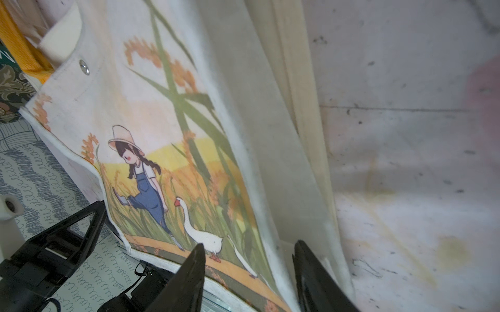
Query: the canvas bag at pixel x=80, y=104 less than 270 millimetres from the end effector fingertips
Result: Yep.
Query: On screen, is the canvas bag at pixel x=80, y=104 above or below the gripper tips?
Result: Above.
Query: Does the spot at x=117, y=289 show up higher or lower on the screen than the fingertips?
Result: Lower.
